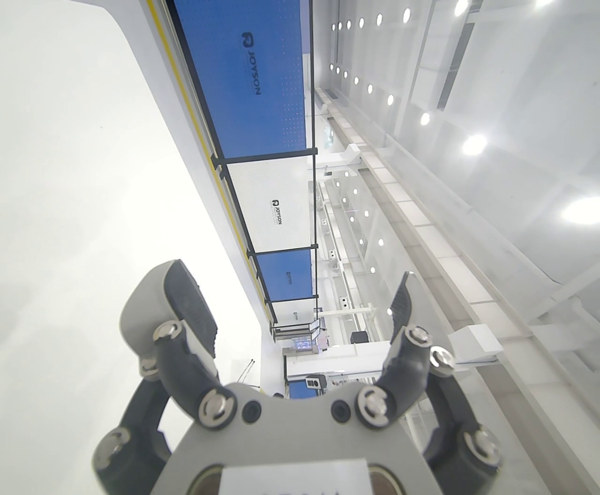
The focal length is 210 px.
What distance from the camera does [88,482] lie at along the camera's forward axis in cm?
18.6

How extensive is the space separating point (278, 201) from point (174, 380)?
2061 mm

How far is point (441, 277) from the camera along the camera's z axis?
13.646 feet

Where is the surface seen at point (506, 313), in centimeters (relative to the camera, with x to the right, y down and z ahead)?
(344.7, 98.5, 339.2)

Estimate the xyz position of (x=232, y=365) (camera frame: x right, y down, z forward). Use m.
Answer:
(-0.173, 0.314, 0.580)

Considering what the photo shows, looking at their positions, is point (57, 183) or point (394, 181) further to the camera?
point (394, 181)

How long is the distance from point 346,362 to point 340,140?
638.4cm

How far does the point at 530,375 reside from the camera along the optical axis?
9.010 ft

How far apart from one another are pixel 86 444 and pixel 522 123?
15.671 ft

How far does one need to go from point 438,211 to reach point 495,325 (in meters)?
2.31

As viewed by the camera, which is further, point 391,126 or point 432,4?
point 391,126

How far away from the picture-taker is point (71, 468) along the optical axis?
0.17 m

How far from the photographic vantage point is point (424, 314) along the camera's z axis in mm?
90

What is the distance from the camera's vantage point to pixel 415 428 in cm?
375.7

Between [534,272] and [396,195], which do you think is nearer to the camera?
[534,272]

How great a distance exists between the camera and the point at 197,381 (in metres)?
0.07

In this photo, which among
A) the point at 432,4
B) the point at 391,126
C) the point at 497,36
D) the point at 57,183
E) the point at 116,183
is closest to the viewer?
the point at 57,183

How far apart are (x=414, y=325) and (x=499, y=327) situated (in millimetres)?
4608

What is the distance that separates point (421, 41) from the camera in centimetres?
421.2

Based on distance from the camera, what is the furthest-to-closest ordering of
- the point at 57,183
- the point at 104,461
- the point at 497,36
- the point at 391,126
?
1. the point at 391,126
2. the point at 497,36
3. the point at 57,183
4. the point at 104,461

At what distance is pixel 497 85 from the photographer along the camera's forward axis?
10.318 ft

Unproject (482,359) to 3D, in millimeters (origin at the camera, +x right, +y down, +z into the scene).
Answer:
(2804, 1592, 3117)

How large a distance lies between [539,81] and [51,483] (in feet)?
15.89
